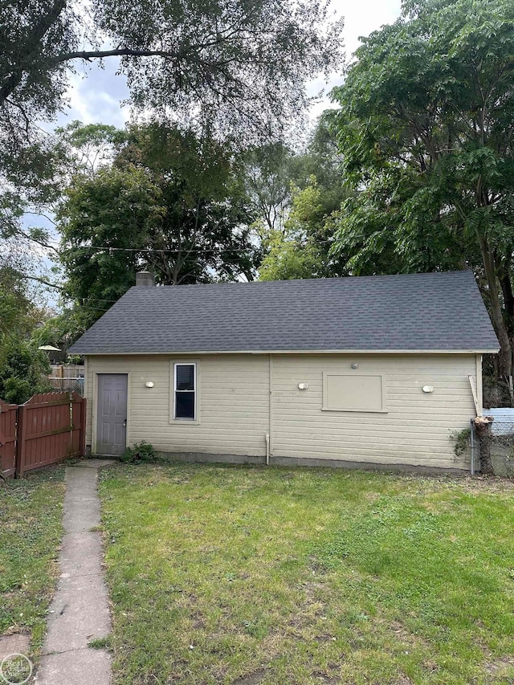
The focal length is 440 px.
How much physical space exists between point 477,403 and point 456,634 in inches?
236

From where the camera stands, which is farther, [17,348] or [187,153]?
[17,348]

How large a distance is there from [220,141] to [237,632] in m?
6.79

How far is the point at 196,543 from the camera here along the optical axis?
4.98m

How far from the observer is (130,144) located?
23.4m

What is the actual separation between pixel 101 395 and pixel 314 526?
6996mm

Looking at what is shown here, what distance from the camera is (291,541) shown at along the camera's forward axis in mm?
5031

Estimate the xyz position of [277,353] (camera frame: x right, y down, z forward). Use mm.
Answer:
(447, 245, 9617)

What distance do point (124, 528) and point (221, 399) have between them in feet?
15.4

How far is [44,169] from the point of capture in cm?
708

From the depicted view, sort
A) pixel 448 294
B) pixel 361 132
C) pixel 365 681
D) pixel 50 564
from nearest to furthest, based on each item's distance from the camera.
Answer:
pixel 365 681 < pixel 50 564 < pixel 448 294 < pixel 361 132

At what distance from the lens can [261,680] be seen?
274cm

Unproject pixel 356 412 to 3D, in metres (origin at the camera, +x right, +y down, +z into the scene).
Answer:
(2.06, 1.45, 9.15)

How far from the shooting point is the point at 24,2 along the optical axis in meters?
5.53

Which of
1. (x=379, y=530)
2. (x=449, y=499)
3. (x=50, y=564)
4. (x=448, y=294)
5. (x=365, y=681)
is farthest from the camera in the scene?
(x=448, y=294)

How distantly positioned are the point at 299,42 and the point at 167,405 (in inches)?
296

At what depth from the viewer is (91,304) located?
21.7 metres

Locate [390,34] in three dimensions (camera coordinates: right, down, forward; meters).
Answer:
(3.52, -8.13, 11.61)

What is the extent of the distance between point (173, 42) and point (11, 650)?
24.2 feet

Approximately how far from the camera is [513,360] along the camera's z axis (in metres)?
12.7

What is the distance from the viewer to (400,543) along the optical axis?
493cm

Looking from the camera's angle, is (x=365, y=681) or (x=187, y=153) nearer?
(x=365, y=681)

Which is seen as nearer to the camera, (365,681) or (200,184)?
(365,681)
